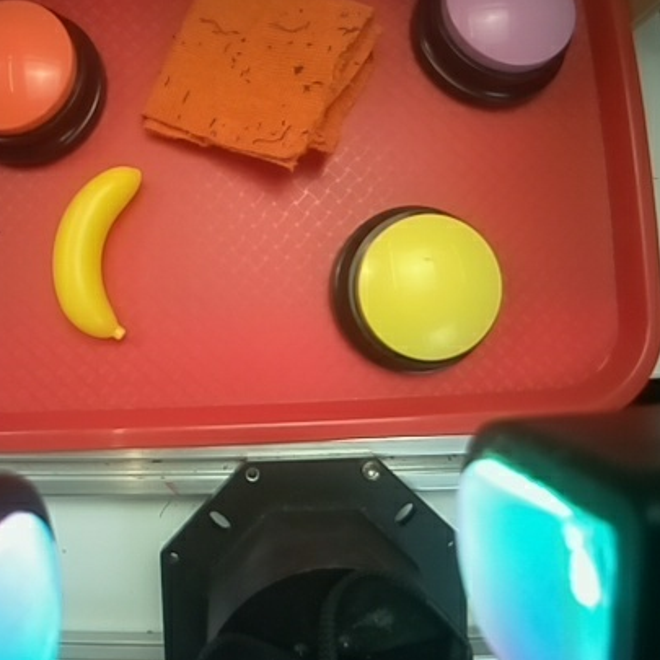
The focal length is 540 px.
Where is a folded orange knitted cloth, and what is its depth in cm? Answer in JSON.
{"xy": [261, 62], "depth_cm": 27.2}
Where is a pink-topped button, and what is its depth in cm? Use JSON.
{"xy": [506, 12], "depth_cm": 26.6}
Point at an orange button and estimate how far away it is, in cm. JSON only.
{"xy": [13, 72], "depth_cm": 26.4}
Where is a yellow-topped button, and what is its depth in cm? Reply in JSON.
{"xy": [427, 282], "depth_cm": 25.9}
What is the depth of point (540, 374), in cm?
29.2
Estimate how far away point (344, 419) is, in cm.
27.8
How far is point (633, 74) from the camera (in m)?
0.289
